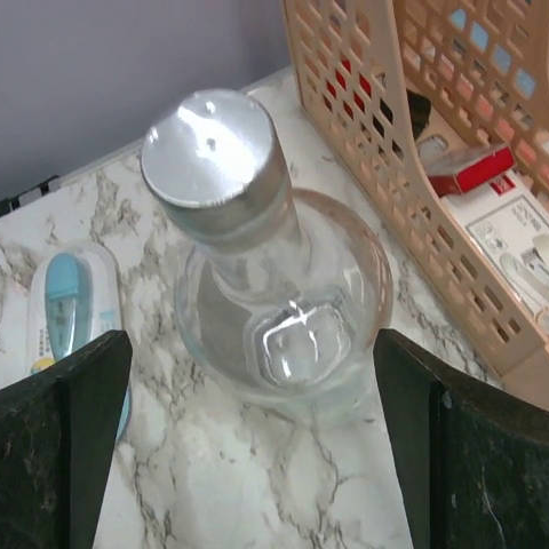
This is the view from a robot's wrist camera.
Operator: Along the line the hand is pointing, how far ahead of the fingertips does the bottle lie? A rough figure will do. Answer in a sentence.
Robot: The along-axis distance from the fingertips to the bottle works out to 22 millimeters.
Operator: Tell me the sideways offset of the bottle relative to the end effector. A rough figure will do. Answer in a sentence.
Robot: The sideways correction needed to align the end effector with the bottle is 9 millimeters to the right.
